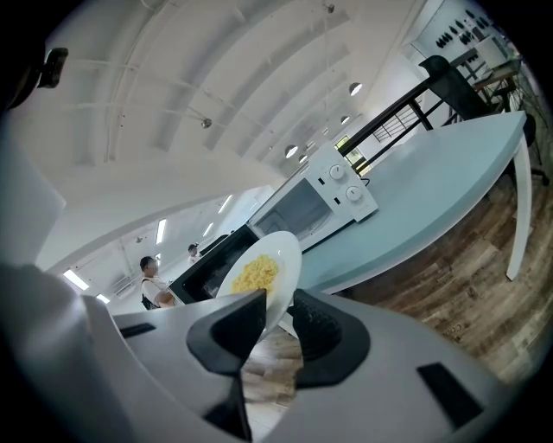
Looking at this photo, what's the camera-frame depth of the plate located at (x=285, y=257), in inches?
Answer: Around 5.5 in.
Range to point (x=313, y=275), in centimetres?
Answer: Around 35.5 cm.
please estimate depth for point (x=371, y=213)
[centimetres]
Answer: Around 37.1 cm.
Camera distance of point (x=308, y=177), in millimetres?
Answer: Around 394 mm.
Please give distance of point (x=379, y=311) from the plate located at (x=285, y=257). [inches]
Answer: Around 3.9 in.
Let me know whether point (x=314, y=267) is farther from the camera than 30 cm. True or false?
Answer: True.
